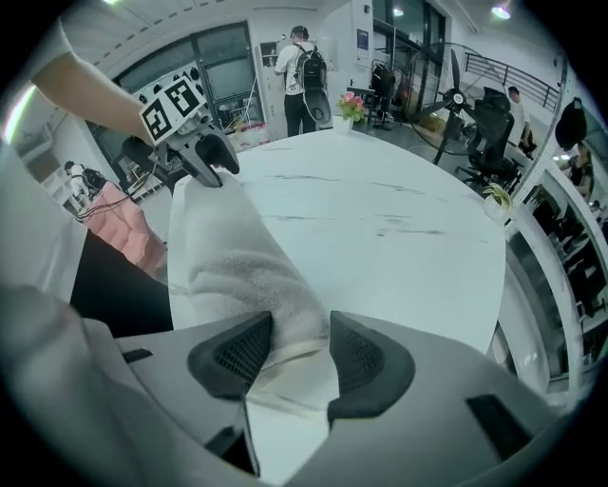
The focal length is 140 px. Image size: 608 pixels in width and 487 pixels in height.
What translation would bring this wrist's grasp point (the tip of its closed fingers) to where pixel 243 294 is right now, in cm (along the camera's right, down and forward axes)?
(-4.4, -0.7, 0.8)

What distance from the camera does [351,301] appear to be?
0.441 ft

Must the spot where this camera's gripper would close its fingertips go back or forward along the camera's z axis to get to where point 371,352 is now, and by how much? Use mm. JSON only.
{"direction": "back", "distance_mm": 49}

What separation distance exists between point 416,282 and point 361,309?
0.077 m

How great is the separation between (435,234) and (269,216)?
26.1cm

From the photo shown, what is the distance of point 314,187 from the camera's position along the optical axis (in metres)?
0.254

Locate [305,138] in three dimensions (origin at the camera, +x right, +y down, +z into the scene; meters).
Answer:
(0.011, -0.364, 0.444)

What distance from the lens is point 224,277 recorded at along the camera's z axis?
121 millimetres

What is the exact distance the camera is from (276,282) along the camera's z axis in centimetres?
12.3

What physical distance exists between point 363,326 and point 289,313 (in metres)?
0.059

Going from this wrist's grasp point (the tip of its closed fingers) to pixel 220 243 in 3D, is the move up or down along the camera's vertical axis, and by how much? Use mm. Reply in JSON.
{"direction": "up", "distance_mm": 50}

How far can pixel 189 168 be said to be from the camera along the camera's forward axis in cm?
19.0

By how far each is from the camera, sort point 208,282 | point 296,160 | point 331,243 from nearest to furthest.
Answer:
point 208,282
point 331,243
point 296,160

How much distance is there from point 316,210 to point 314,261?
0.287ft

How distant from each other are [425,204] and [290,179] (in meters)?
0.269

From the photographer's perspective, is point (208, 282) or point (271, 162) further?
point (271, 162)

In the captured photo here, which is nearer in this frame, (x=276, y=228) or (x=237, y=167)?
(x=276, y=228)

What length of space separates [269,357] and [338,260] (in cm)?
12.1

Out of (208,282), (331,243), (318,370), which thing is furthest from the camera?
(331,243)

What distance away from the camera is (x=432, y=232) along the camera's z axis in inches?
7.06

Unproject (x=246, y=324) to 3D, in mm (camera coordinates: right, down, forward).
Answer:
(-35, 53, 80)

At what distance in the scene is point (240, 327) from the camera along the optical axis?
75mm

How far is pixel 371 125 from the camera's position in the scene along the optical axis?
2315 millimetres

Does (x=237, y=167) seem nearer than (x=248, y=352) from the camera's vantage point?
No

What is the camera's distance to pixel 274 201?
23.5 centimetres

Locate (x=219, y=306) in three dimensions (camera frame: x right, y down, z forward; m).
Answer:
(-0.072, 0.057, 0.109)

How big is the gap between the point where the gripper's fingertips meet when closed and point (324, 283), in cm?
5.1
